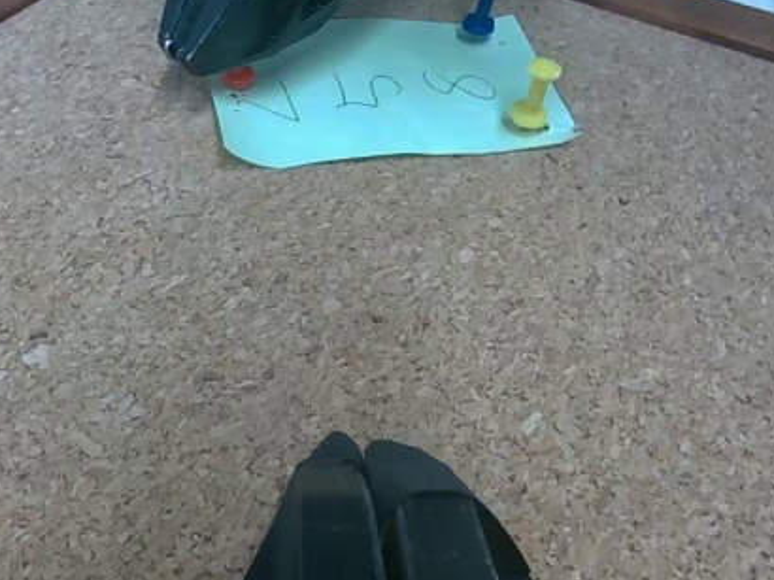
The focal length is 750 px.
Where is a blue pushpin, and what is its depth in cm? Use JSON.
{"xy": [480, 25], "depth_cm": 17.0}
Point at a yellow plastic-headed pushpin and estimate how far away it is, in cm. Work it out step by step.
Pixel: (525, 114)
Edge pixels: (525, 129), (544, 58)
Size in pixels = √((544 - 525)² + (129 - 58)²) = 73 px
Real size ≈ 1.4 cm
Distance = focal length × real size / size in pixels = 750 × 1.4 / 73 = 14.4 cm
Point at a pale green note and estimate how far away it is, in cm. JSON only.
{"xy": [367, 87], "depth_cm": 16.0}
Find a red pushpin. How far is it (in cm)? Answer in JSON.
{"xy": [240, 78], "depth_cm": 16.0}
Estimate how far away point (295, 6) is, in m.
0.15
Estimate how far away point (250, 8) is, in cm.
14.1
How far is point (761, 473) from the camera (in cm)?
10.8
